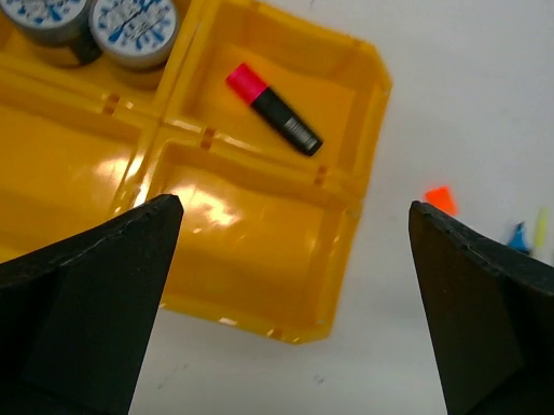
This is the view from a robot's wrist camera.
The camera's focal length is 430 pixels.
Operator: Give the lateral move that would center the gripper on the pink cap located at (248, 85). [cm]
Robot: 5.1 cm left
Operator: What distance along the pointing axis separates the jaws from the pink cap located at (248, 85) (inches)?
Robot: 8.3 in
